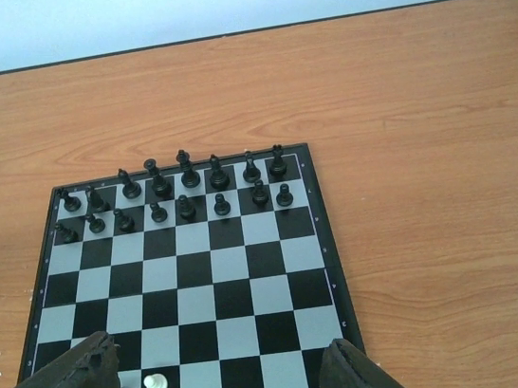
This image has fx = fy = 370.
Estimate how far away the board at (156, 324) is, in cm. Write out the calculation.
True size ≈ 27.8 cm
Endpoints: (25, 348), (347, 291)
Size in the image = √((347 - 25)² + (348 - 291)²) = 327 px
Depth = focal length × true size / size in the image = 370 × 27.8 / 327 = 31.5 cm
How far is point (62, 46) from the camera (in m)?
0.573
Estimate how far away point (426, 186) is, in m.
0.353
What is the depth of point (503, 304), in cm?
28.9
